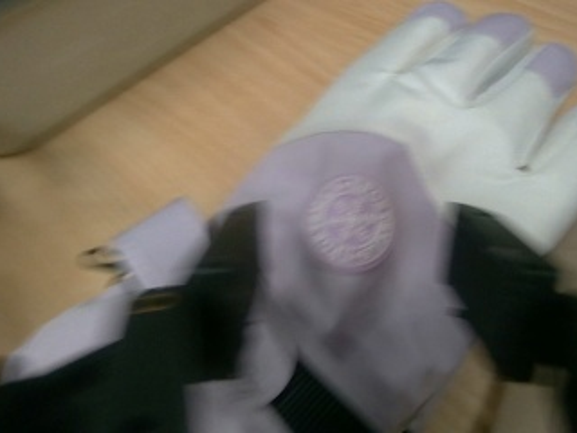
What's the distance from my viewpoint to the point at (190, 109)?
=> approx. 0.25 meters
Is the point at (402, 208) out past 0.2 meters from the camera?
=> no
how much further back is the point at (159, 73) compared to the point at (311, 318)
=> approx. 0.18 meters
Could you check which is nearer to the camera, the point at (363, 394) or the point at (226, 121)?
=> the point at (363, 394)
